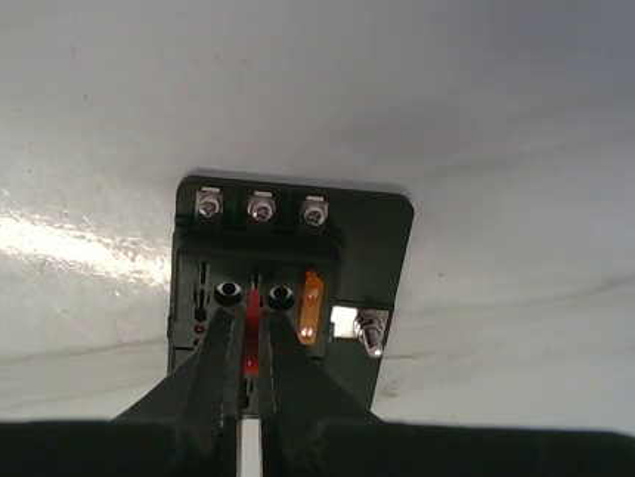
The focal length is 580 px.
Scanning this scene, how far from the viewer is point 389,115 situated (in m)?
0.168

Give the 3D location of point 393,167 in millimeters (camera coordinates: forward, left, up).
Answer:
(175, -22, 21)

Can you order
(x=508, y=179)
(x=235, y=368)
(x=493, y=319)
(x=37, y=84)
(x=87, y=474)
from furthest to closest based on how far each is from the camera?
(x=493, y=319)
(x=508, y=179)
(x=37, y=84)
(x=235, y=368)
(x=87, y=474)

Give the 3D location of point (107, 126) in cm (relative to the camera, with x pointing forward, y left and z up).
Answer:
(16.1, 6.0, 3.2)

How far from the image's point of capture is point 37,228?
17.1cm

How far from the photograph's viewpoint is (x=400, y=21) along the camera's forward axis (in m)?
0.158

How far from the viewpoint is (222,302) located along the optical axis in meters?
0.173

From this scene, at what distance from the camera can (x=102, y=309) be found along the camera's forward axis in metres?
0.184

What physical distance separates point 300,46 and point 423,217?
0.063 m

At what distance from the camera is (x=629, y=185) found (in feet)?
0.603

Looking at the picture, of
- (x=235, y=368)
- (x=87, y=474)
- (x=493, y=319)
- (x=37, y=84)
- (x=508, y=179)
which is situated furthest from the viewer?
(x=493, y=319)

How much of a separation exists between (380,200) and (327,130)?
0.084ft

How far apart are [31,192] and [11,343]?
56 millimetres

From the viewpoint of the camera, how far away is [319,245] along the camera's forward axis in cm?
17.3

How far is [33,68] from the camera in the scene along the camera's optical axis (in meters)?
0.153

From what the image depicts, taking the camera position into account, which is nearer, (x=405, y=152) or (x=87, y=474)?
(x=87, y=474)

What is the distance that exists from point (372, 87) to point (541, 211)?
6.6 cm

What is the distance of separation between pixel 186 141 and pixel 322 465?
141mm

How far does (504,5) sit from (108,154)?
116 millimetres

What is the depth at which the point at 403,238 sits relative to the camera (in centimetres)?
18.0

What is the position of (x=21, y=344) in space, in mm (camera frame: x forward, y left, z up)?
(187, 100, -36)

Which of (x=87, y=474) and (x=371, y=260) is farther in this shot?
(x=371, y=260)

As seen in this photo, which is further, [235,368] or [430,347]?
[430,347]
